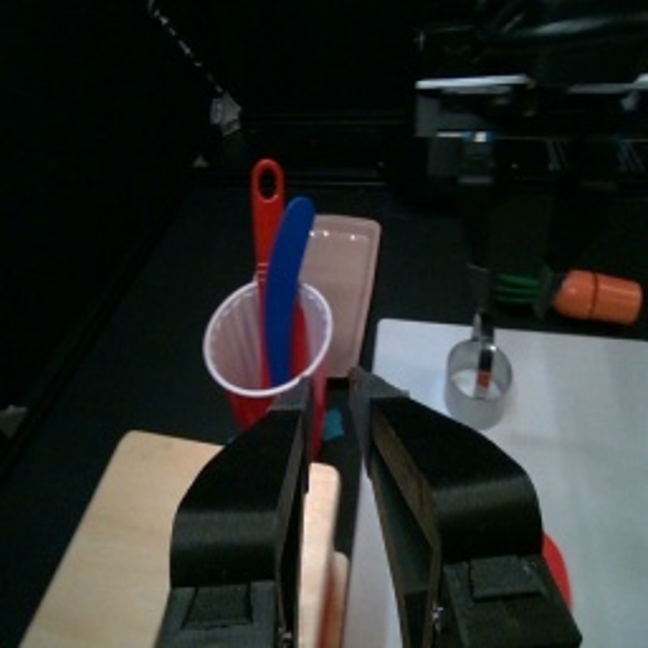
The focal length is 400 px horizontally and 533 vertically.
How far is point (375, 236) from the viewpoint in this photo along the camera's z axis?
0.515 meters

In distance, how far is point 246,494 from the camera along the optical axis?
76mm

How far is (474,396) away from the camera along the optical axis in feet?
1.115

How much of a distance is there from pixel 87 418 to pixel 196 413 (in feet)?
0.389

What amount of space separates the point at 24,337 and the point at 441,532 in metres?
0.475

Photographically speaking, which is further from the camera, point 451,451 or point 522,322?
point 522,322

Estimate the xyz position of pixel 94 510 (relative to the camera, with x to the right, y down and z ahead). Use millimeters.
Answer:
(-137, 80, 232)

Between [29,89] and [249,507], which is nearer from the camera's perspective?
[249,507]

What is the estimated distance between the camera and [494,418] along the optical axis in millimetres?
348

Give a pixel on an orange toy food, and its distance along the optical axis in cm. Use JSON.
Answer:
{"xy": [596, 297], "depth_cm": 38.1}

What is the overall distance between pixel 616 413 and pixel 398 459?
1.130 feet

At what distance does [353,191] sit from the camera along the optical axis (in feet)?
1.954

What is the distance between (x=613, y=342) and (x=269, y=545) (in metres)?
0.428

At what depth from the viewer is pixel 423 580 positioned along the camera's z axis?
9.8 centimetres

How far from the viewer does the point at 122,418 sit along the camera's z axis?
40.3 centimetres

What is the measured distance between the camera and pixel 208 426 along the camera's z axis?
0.387m

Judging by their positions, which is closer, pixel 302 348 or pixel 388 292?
pixel 302 348

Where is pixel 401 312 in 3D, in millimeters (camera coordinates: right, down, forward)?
(83, -14, 442)
